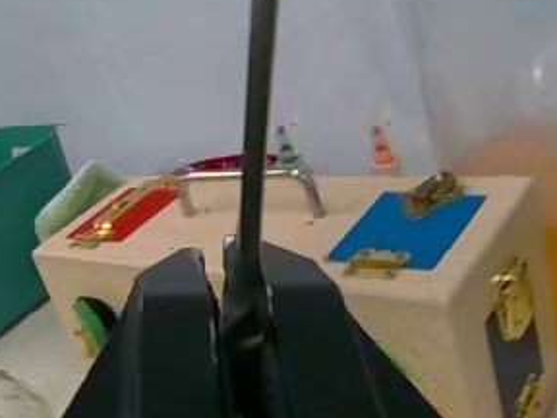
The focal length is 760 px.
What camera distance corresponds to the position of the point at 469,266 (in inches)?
14.54

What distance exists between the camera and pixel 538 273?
0.436m

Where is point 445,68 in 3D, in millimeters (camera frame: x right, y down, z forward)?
(94, -81, 462)

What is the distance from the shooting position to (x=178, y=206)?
0.523m

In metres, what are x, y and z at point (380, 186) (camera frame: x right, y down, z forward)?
(0.058, -0.013, 0.465)

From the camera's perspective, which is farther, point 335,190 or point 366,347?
point 335,190

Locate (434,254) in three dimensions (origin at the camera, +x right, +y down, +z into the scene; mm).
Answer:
(73, 22, 384)

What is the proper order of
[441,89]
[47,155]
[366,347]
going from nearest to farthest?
1. [366,347]
2. [441,89]
3. [47,155]

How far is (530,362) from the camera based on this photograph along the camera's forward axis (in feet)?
1.415

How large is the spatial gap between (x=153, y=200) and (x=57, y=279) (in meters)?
0.090

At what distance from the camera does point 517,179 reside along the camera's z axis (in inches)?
17.10

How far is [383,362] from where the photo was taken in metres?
0.074

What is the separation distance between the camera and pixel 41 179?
0.713 meters

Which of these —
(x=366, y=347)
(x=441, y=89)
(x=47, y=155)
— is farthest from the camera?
(x=47, y=155)

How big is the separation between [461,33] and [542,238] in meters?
0.120

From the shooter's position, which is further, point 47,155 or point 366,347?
point 47,155

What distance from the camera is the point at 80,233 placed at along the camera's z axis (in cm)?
52.7

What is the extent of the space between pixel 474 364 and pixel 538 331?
0.082 m

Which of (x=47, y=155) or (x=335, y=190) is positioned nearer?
(x=335, y=190)

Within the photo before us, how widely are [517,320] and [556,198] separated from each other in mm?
77

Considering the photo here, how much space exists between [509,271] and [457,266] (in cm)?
4.4

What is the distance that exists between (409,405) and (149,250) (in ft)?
1.370

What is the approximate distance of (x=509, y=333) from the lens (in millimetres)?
402
